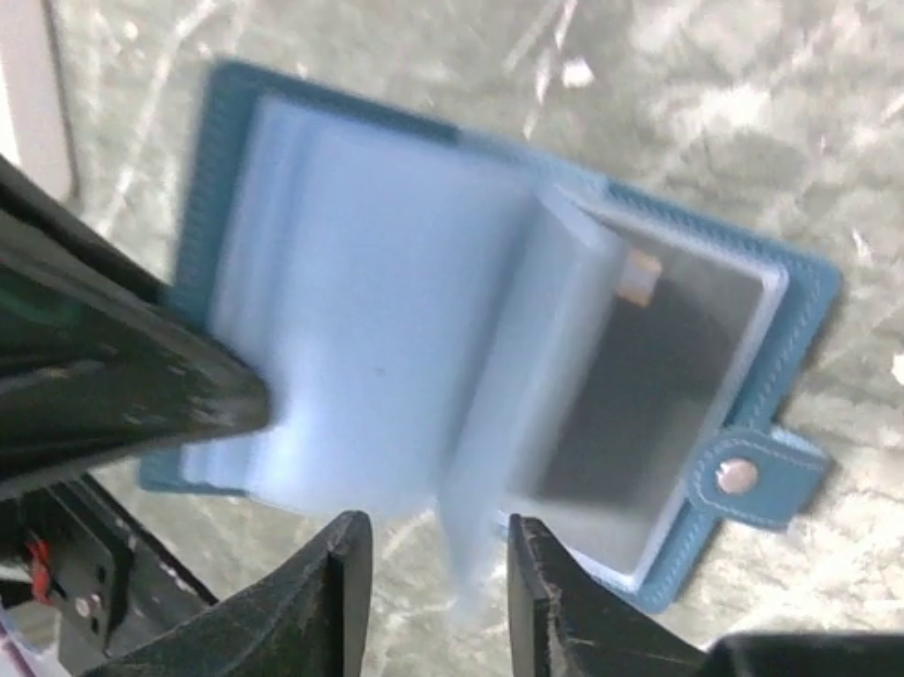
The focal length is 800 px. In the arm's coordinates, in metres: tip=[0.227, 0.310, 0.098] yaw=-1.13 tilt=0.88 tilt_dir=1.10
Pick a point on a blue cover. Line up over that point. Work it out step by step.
Blue cover: at (404, 250)
Going straight down, the gripper lands at: (635, 449)
Gap right in the image ≈ -0.032 m
Gap up in the image ≈ 0.052 m
Image right, in the arm's axes = (cos(yaw), sin(yaw)) = (cos(-1.13), sin(-1.13)) = (0.427, -0.904)
Image up, in the arm's axes = (-sin(yaw), cos(yaw)) = (0.904, 0.427)
Move = gap right × image right + gap up × image up = -0.032 × (0.427, -0.904) + 0.052 × (0.904, 0.427) = (0.033, 0.051) m
Target = tip + move = (0.227, 0.310) + (0.033, 0.051) = (0.260, 0.361) m
Length of the move = √(0.033² + 0.051²) = 0.061 m
Lined up before moving (within 0.02 m)? 0.061 ≥ 0.02, so no
